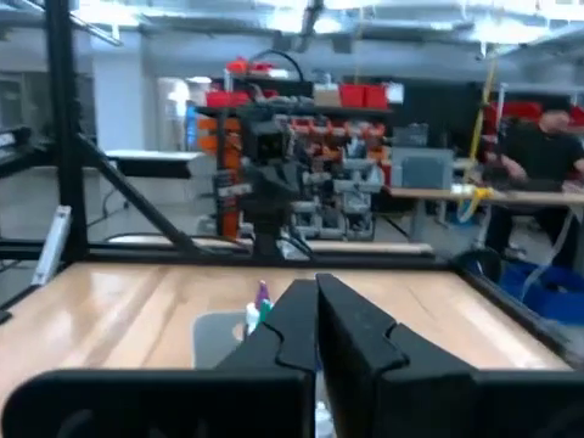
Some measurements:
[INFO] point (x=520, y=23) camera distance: 4.45 meters
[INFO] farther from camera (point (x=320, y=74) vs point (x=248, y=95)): point (x=320, y=74)
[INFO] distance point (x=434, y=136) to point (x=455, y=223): 0.91 meters
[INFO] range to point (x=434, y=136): 4.03 meters
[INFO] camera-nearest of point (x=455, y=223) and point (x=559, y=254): point (x=559, y=254)
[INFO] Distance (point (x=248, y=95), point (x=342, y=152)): 0.80 meters
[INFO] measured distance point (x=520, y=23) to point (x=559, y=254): 2.99 meters
